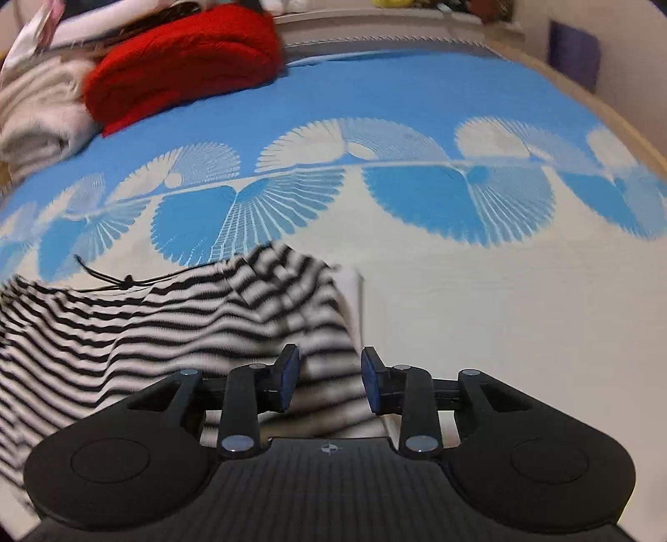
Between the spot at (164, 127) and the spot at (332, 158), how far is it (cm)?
Roughly 50.5 cm
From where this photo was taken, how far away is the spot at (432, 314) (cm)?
Roughly 25.5 cm
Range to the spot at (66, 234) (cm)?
Roughly 41.6 cm
